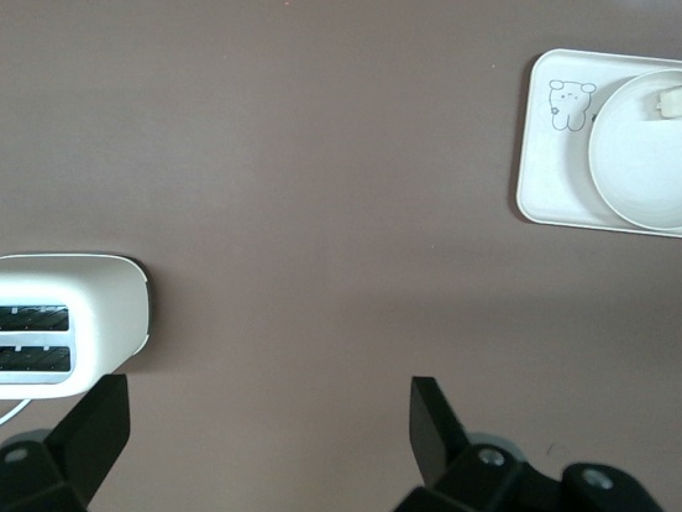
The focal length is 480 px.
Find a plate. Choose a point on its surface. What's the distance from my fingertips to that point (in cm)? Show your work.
Where the fingertips would meet: pixel (269, 405), depth: about 16.4 cm
Plate: pixel (643, 170), depth: about 61.4 cm
Forward = object depth - fingertip depth = 61.4 - 16.4 = 45.0 cm
Right of the fingertips: about 45.6 cm
Down from the fingertips: about -13.2 cm
Total distance = sqrt(forward^2 + right^2 + down^2) = sqrt(45.0^2 + 45.6^2 + (-13.2)^2) = 65.4 cm
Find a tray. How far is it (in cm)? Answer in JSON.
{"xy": [549, 170], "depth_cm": 61.7}
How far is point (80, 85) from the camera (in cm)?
62.5
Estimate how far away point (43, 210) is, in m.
0.634
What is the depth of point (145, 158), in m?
0.628
